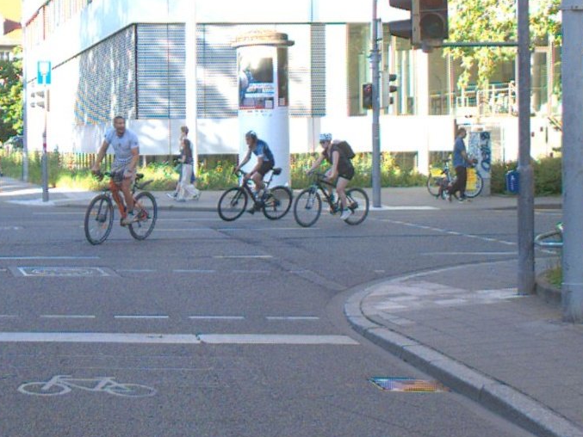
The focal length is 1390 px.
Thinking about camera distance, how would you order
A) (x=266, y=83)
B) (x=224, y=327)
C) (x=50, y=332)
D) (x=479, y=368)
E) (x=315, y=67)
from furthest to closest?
(x=315, y=67), (x=266, y=83), (x=224, y=327), (x=50, y=332), (x=479, y=368)

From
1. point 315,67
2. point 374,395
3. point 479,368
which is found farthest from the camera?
point 315,67

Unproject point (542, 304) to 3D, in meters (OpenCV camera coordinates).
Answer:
(2.21, 0.72, 12.87)

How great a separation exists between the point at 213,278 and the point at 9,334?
4912 millimetres

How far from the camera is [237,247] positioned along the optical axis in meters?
20.1

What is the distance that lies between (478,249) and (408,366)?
9.69m

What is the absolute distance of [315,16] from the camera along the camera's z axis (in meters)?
48.1

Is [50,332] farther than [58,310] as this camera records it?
No

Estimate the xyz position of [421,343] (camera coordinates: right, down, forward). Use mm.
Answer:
(988, 919, 11043)

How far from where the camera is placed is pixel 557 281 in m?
13.6

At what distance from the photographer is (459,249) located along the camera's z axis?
65.3 feet

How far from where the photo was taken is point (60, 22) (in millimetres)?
70535

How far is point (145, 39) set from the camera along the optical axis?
153 ft

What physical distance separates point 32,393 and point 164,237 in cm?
1335

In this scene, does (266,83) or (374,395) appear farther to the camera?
(266,83)

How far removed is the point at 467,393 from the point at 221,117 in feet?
126

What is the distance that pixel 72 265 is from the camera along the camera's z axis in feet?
56.3

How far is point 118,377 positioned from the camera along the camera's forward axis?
9403 mm

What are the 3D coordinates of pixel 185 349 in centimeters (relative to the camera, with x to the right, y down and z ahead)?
(-82, 97, 1080)

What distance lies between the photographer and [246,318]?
41.8 feet

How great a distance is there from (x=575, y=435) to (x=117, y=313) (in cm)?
568

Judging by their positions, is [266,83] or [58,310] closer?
[58,310]

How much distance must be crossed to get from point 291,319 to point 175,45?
115 ft
